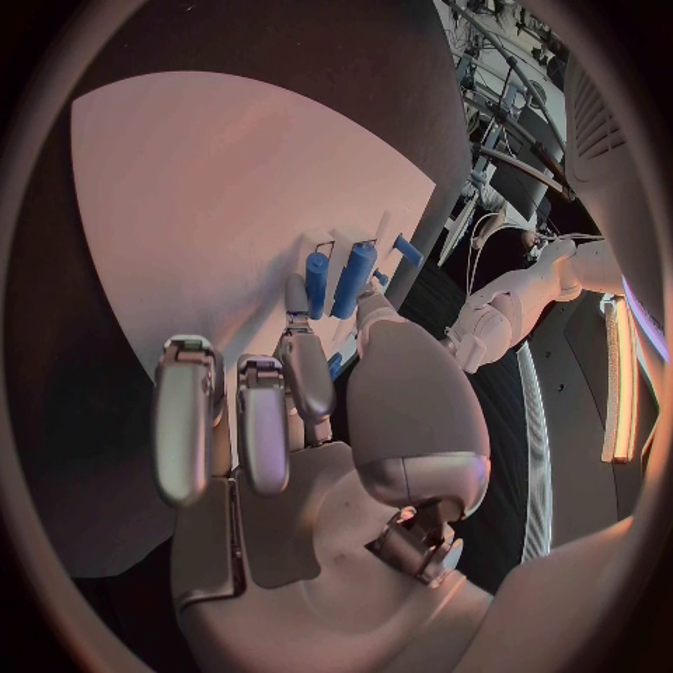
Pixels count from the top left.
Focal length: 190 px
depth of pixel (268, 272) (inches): 4
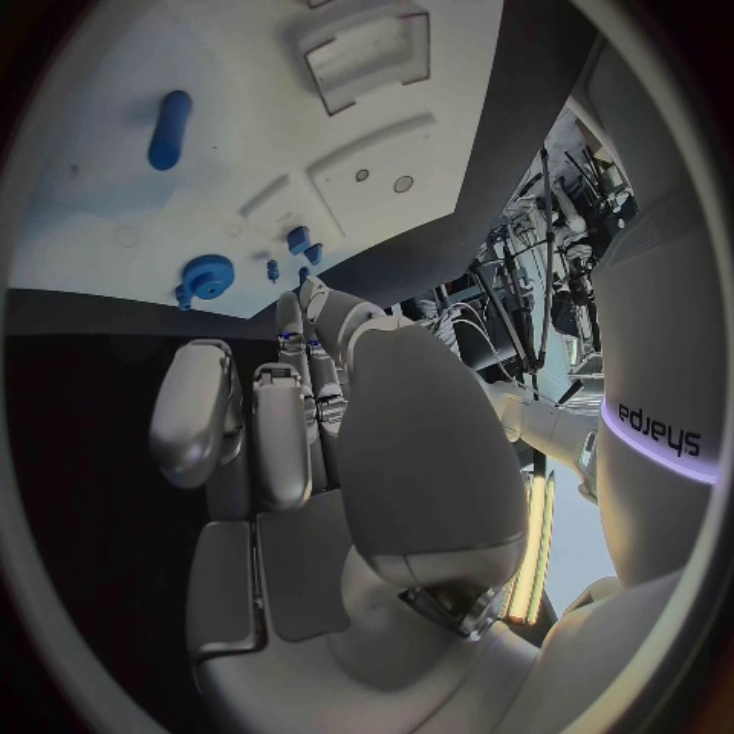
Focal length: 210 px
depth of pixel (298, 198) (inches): 6
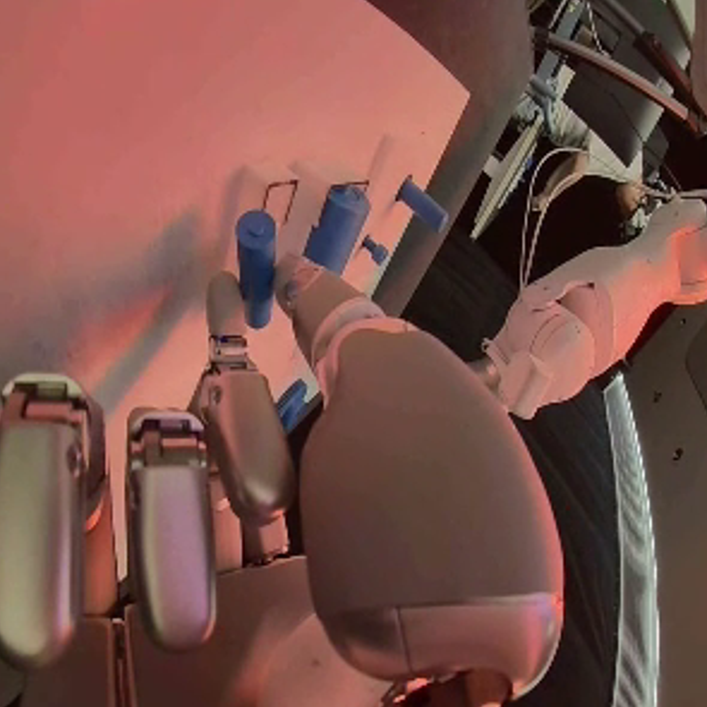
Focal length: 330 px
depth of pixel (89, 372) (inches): 4
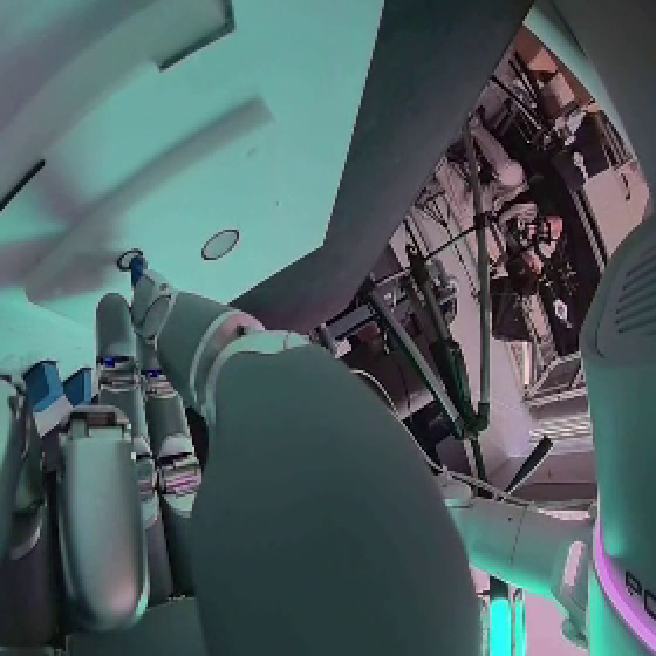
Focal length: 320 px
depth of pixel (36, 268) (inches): 3
